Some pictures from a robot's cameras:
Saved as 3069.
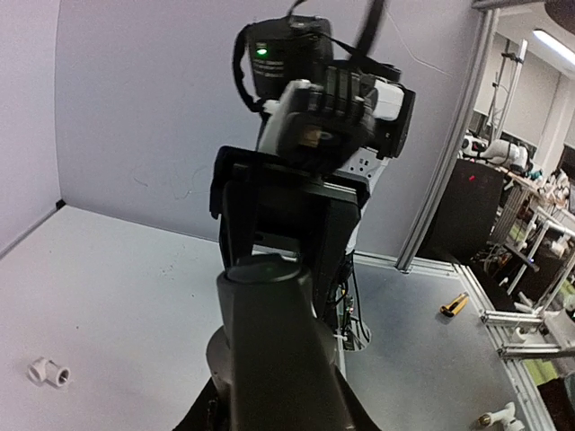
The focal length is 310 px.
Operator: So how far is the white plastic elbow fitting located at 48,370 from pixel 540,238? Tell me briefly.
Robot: I'd say 2087 millimetres.
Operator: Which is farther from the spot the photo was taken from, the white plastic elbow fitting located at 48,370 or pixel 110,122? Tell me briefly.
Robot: Pixel 110,122 is the more distant one.
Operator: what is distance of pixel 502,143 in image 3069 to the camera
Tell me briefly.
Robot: Roughly 1530 millimetres.
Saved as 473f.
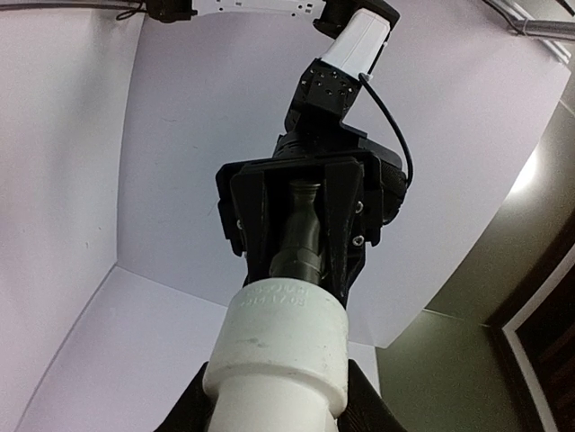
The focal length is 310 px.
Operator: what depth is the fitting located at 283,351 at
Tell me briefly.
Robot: It's 69 millimetres away.
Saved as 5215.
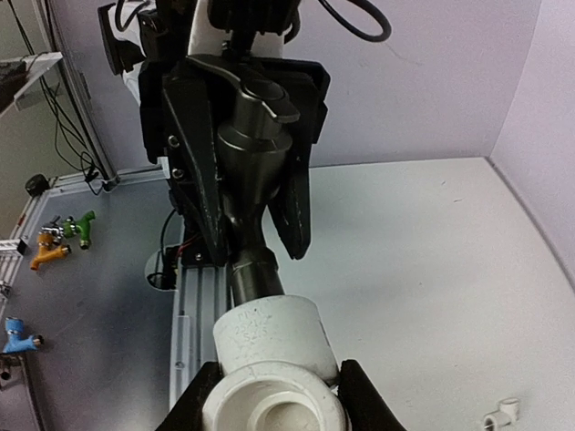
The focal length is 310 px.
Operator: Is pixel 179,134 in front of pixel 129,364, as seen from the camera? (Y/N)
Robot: Y.
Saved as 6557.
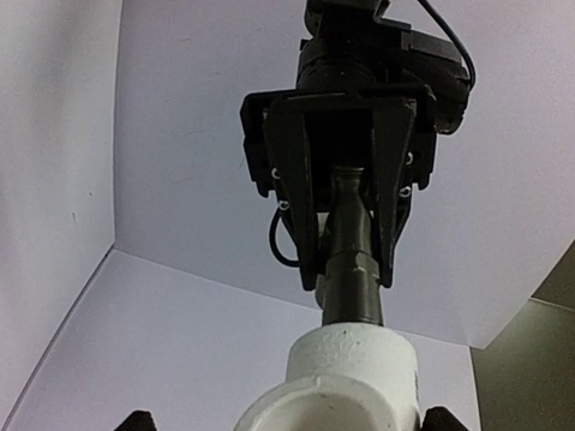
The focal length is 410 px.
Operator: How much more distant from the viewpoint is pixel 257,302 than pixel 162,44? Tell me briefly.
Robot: 310 millimetres, approximately.
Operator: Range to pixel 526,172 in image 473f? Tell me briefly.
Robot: It's 990 millimetres away.
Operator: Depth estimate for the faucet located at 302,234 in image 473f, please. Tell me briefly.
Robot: Somewhere near 126 millimetres.
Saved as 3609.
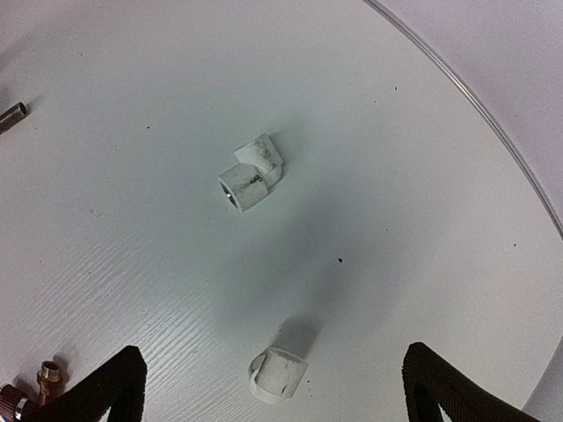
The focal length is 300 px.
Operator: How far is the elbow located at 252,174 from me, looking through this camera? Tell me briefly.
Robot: The depth is 249 millimetres.
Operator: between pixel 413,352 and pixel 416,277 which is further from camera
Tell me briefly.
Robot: Pixel 416,277 sits farther back.
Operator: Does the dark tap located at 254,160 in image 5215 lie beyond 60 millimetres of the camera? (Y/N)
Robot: Y.
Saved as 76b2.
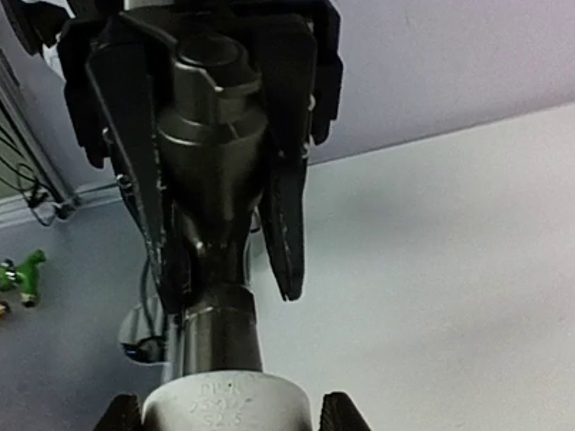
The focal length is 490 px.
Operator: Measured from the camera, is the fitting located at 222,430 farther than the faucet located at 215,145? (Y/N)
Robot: N.
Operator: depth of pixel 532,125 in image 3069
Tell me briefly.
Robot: Depth: 3907 millimetres.
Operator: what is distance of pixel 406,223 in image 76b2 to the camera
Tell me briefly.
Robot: 605 millimetres.
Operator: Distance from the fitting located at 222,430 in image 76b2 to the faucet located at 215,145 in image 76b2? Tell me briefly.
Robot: It comes to 64 millimetres.
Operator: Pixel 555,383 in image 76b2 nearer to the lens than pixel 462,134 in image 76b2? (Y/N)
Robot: Y.
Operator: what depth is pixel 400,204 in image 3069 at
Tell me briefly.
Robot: 744 millimetres.
